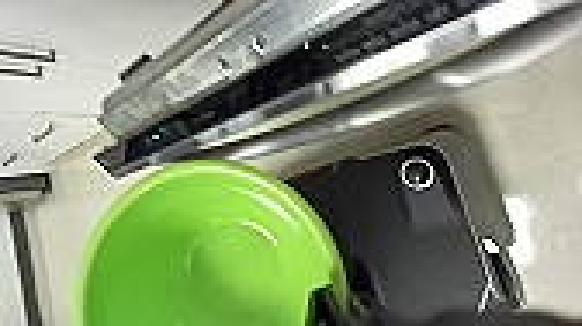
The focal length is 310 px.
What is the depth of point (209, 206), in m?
0.204
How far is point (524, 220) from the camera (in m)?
0.695
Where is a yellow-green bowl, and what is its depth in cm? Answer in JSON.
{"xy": [209, 247], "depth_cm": 21.3}
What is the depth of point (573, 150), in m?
0.642
